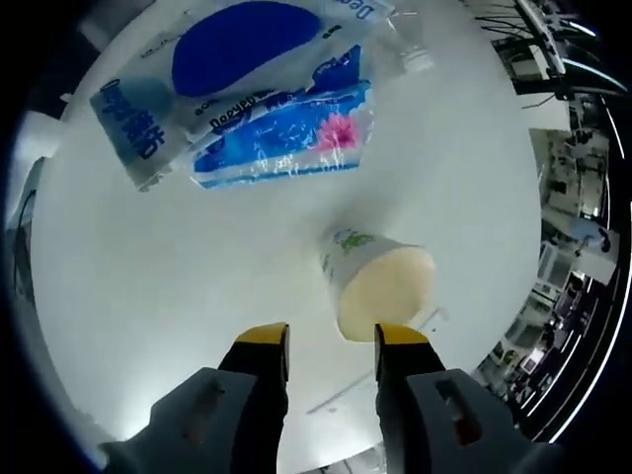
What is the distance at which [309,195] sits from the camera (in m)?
0.168

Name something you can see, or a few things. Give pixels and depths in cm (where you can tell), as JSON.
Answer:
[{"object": "paper cup", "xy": [375, 279], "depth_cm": 11.4}, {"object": "blue tissue pack", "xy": [281, 138], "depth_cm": 13.7}, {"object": "white table", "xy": [148, 296]}]

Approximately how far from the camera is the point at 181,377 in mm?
172

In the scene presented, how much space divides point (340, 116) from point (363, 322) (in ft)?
0.472

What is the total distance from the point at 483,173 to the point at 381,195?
0.187 meters

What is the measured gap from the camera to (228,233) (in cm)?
15.5

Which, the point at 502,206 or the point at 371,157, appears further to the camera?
the point at 502,206

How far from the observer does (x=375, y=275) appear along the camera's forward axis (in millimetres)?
112

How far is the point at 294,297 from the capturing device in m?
0.189

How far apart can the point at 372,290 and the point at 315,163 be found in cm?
10.2

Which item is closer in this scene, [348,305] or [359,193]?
[348,305]

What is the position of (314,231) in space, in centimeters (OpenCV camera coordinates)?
(-1.1, 0.0, 17.8)

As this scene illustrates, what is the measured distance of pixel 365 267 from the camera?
0.356ft

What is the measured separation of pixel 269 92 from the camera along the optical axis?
0.095 metres

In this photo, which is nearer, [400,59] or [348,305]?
[348,305]

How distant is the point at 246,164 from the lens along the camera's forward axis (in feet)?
0.458

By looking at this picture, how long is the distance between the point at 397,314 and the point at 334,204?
0.101 metres

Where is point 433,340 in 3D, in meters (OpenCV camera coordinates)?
(0.184, 0.189, 0.295)
